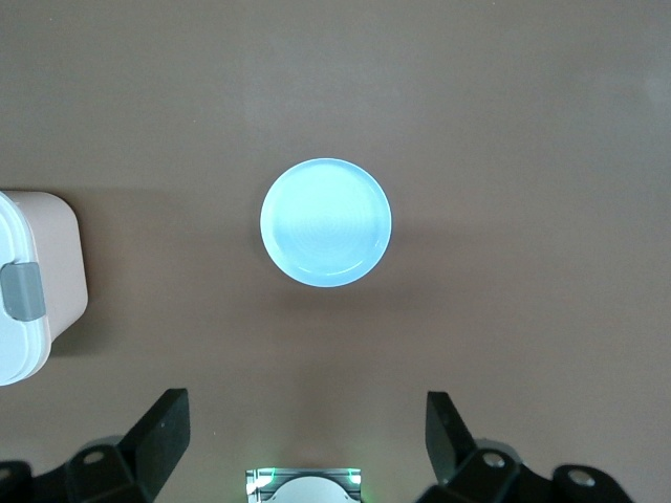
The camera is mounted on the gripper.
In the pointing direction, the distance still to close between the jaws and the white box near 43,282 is 30 cm.
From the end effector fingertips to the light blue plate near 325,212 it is 44 cm.
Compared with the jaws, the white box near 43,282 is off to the left.
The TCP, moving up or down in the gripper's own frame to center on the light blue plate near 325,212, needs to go 7 cm up.
